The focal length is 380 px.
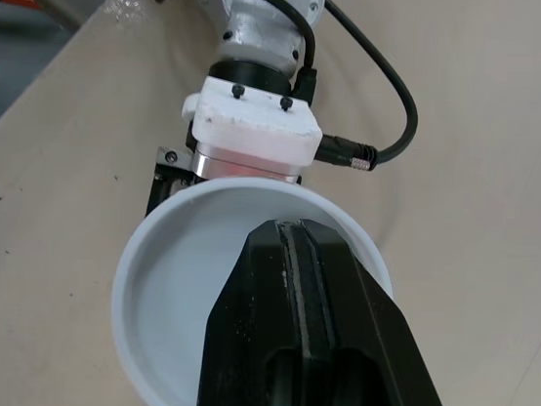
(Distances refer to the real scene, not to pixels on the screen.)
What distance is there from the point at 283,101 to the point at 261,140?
0.113ft

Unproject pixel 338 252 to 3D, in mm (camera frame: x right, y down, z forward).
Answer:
(12, 9, 71)

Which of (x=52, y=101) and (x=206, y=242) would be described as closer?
(x=206, y=242)

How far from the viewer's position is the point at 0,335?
0.226 meters

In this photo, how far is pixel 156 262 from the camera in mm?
97

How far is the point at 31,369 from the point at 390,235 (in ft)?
0.817

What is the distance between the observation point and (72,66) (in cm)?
23.4

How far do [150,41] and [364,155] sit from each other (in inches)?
6.45

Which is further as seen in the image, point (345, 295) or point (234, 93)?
point (234, 93)

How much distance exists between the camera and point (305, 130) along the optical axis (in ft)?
0.438

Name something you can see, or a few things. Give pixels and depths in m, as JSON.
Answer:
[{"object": "white lid", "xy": [170, 292], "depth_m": 0.098}]

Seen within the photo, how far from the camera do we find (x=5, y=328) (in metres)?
0.227

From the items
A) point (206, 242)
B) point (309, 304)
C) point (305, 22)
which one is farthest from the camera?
point (305, 22)

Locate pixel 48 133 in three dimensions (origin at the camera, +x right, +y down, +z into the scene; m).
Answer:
(-0.138, -0.043, 0.231)

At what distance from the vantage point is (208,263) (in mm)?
104

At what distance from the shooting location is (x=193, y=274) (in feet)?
0.334

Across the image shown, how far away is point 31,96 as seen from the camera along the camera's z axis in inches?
8.98

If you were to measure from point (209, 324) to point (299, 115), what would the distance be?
101 mm
